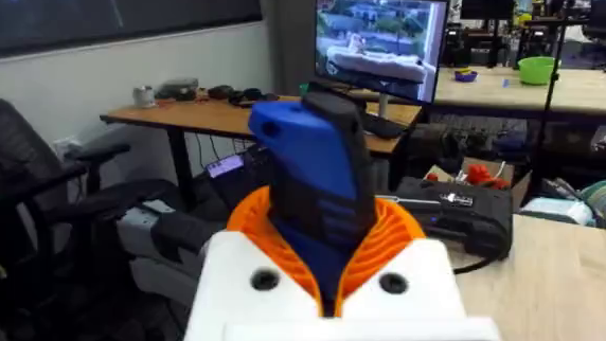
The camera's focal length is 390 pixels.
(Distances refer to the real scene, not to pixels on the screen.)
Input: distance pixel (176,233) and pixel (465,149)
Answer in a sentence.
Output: The actual distance between pixel (176,233) and pixel (465,149) is close to 8.8 ft.
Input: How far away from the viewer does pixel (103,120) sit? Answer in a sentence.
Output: Pixel (103,120) sits 6.9 ft from the camera.
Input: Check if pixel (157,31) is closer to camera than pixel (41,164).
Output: No.
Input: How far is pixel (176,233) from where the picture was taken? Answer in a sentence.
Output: Pixel (176,233) sits 1.6 ft from the camera.
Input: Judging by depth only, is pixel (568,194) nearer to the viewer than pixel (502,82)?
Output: Yes.
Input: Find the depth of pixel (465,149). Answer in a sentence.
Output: Relative to the camera, pixel (465,149) sits at a depth of 9.1 ft.
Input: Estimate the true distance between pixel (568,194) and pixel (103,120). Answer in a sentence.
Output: From pixel (568,194) to pixel (103,120) it is 6.9 ft.
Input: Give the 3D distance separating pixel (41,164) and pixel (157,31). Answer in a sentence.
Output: The segment joining pixel (41,164) and pixel (157,31) has a length of 4.2 ft.
